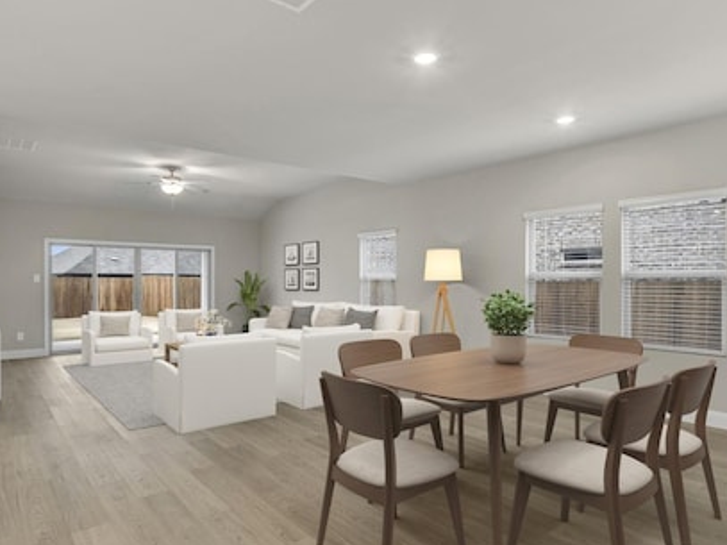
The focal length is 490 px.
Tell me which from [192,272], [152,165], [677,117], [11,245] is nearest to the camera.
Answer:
[677,117]

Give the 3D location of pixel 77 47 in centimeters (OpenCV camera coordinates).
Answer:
(-153, -120, 263)

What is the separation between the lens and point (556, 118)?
3.86 m

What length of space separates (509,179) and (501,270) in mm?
968

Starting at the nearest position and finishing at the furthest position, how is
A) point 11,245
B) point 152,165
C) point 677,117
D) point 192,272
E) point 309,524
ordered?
point 309,524 → point 677,117 → point 152,165 → point 11,245 → point 192,272

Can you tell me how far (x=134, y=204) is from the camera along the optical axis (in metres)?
8.15

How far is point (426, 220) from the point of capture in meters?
6.13

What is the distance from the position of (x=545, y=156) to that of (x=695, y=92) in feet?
5.41

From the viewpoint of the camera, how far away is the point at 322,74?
304cm

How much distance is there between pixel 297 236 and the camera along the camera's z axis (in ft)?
27.6

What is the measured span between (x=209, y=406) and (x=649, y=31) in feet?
12.1

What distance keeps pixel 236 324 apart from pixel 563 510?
25.6ft

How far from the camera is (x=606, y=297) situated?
4432mm

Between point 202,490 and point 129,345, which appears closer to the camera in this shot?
point 202,490

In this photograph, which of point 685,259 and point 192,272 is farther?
point 192,272

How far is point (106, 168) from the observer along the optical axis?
6332mm

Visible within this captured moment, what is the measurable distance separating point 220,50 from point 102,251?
6661mm

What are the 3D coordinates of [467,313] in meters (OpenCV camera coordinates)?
(1.19, 0.49, 5.62)

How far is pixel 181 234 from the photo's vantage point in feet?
29.1

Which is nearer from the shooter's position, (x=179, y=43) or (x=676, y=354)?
(x=179, y=43)

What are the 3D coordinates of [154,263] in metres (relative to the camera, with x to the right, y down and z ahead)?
(-3.80, -0.15, 8.77)

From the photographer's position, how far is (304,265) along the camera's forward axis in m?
8.22

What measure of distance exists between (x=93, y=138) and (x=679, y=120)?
5416mm
